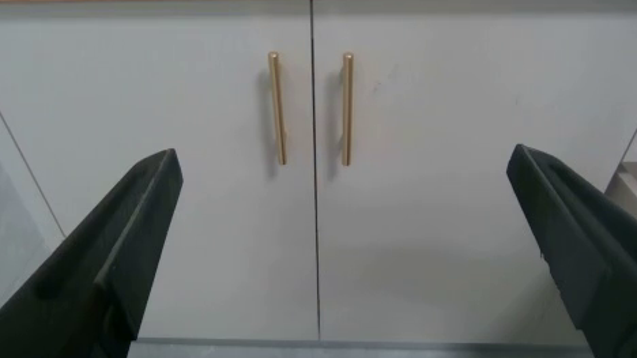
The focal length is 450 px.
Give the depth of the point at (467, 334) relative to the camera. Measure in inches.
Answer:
33.4 in
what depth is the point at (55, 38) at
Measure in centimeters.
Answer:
49.4 cm
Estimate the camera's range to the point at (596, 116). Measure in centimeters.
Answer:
54.2 cm
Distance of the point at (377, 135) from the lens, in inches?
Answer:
22.3 in
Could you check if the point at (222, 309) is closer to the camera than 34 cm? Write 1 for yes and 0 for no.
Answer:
0
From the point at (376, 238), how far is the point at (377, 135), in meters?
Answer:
0.192 m
